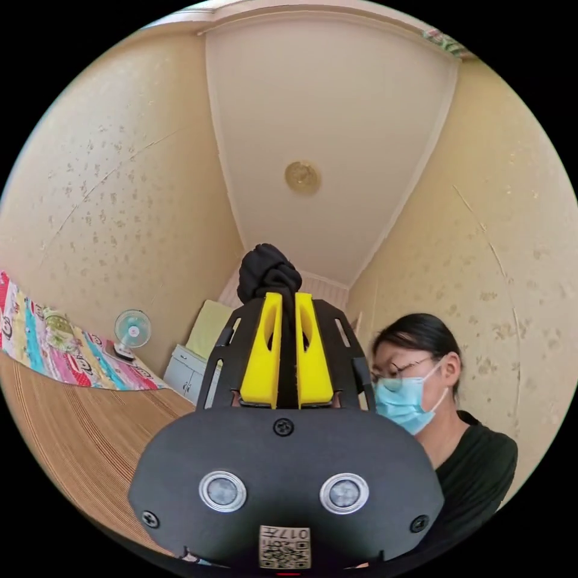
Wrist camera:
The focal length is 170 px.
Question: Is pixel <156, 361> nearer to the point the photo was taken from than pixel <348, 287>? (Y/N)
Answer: Y

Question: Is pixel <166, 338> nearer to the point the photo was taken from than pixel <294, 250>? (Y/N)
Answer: Y

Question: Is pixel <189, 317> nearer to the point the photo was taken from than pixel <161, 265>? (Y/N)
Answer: N

